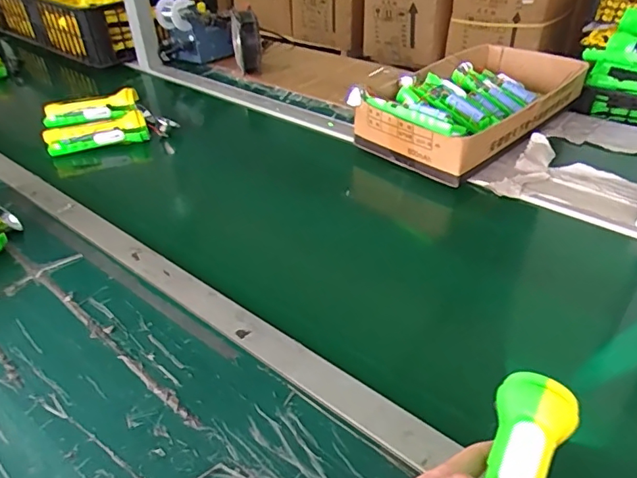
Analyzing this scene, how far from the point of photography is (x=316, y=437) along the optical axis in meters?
0.42

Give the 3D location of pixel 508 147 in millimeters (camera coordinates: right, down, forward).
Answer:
(310, -150, 812)

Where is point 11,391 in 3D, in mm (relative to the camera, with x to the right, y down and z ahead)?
(-289, 143, 467)

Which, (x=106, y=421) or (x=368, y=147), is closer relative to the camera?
(x=106, y=421)

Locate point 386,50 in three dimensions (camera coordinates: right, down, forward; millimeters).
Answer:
(378, -1046, 2758)

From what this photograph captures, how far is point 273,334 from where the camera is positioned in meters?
0.52

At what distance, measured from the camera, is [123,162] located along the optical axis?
0.85 m

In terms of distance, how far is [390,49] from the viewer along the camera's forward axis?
109.23 inches

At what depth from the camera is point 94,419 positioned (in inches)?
17.42

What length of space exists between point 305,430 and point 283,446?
23 mm

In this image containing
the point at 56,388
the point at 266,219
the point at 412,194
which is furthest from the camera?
the point at 266,219

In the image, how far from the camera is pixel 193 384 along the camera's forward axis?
469 millimetres

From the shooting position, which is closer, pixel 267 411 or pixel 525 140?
pixel 267 411

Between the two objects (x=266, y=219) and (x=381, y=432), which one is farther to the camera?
(x=266, y=219)

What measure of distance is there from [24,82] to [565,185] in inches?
44.29

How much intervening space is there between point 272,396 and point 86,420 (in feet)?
0.54

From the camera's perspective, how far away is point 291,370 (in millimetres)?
481

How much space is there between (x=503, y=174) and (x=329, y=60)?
483 millimetres

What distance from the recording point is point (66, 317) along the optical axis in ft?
1.76

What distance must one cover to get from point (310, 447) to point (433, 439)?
0.11m

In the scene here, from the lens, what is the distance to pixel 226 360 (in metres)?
0.49

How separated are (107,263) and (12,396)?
17.9 centimetres

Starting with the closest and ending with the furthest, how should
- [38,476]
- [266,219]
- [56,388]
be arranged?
1. [38,476]
2. [56,388]
3. [266,219]
